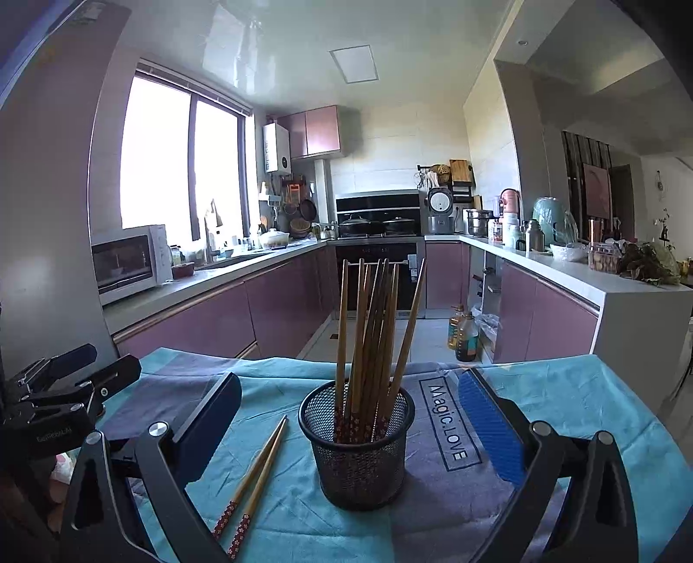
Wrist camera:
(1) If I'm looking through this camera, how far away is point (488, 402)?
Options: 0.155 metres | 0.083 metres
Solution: 0.083 metres
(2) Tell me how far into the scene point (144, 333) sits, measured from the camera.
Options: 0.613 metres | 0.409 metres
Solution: 0.613 metres
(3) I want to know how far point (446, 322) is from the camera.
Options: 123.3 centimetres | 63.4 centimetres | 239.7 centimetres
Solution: 239.7 centimetres
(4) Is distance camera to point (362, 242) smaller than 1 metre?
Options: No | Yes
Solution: No
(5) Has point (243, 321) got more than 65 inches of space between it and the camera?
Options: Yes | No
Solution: No
